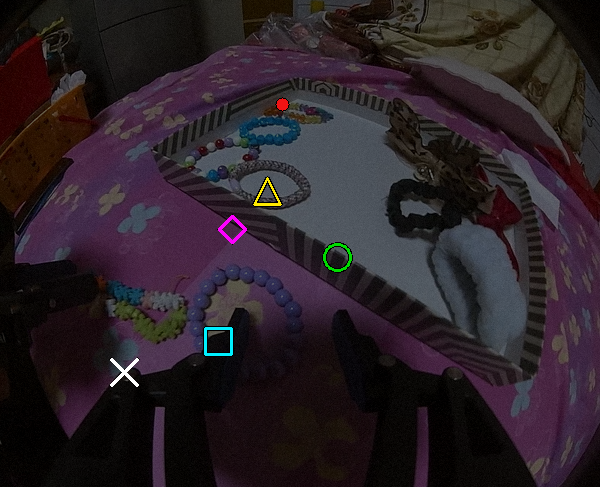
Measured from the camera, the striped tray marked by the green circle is 109mm away.
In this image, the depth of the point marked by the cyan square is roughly 87mm.
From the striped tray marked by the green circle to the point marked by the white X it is 104mm.
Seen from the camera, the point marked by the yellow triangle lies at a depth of 182mm.
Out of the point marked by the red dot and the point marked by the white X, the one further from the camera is the point marked by the red dot.
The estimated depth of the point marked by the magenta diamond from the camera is 163mm.
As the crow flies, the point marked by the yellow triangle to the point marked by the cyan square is 126mm.
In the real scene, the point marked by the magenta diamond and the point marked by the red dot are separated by 207mm, point to point.
